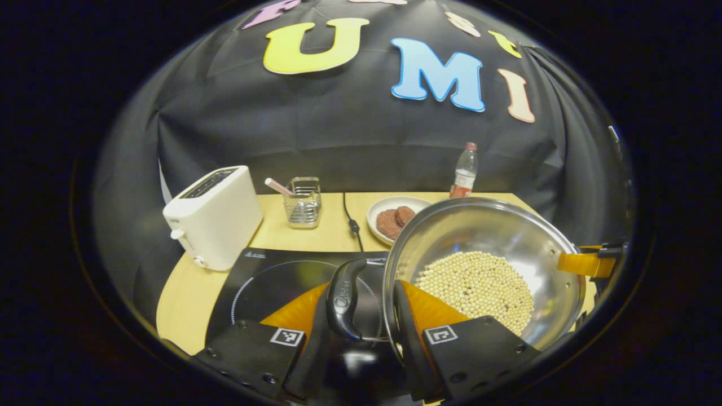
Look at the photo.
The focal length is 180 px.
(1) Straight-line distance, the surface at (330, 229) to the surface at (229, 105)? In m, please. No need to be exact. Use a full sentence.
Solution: The distance separating the surface at (330, 229) and the surface at (229, 105) is roughly 0.55m.
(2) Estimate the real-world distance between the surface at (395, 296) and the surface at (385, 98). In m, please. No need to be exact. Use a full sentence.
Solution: The distance from the surface at (395, 296) to the surface at (385, 98) is 0.56m.
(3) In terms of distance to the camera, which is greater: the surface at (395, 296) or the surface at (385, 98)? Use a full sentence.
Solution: Given the surface at (395, 296) and the surface at (385, 98), the farther one from the lens is the surface at (385, 98).
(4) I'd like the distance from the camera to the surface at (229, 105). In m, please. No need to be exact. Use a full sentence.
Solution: The depth at the surface at (229, 105) is 0.37m.
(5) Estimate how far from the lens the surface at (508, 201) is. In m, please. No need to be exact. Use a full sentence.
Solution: The distance from the camera to the surface at (508, 201) is 0.56m.
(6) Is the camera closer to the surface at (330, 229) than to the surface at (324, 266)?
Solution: Nope
